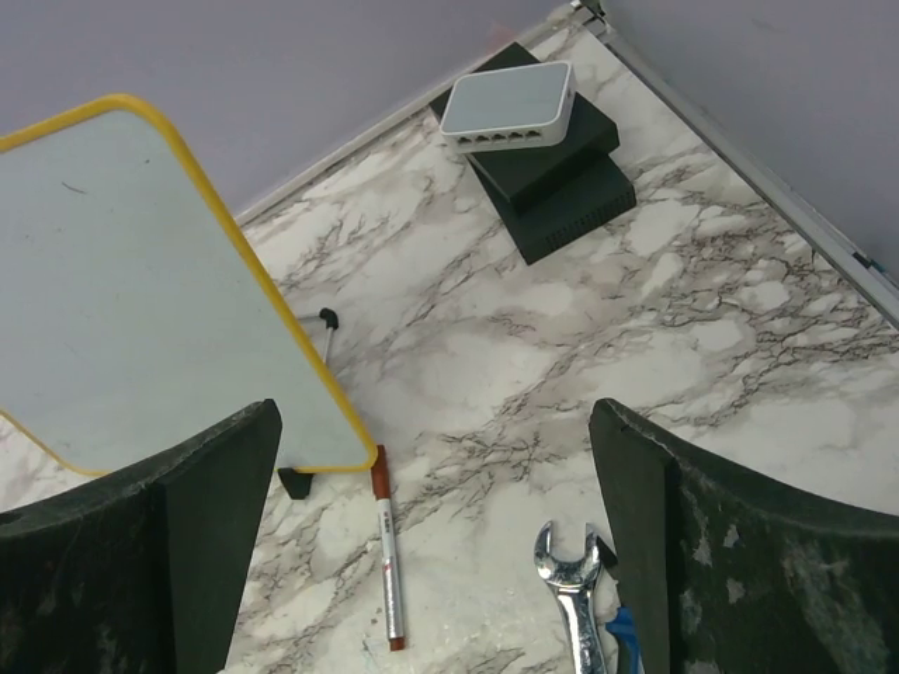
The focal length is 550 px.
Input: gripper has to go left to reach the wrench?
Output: no
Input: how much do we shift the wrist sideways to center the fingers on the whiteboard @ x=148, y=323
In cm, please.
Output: 18.8 cm to the left
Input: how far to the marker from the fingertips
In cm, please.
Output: 28.4 cm
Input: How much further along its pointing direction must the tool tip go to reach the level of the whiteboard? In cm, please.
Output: 15.3 cm
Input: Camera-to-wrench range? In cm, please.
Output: 33.9 cm
